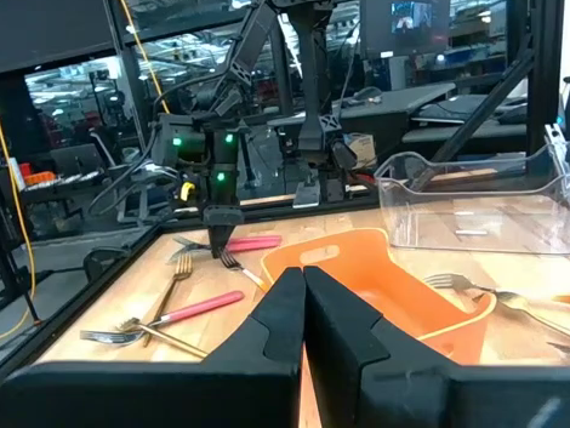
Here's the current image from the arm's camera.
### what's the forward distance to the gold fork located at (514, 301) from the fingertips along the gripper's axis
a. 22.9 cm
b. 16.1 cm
a

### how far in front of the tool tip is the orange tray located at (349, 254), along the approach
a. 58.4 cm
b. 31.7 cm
b

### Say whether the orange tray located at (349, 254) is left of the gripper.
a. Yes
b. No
b

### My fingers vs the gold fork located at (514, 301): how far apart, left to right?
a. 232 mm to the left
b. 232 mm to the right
b

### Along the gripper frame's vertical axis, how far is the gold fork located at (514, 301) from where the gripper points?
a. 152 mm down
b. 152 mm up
a

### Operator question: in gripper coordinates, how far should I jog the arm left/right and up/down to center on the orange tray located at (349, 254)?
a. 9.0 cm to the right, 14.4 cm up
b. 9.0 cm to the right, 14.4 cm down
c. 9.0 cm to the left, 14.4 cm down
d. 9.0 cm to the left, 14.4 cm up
b

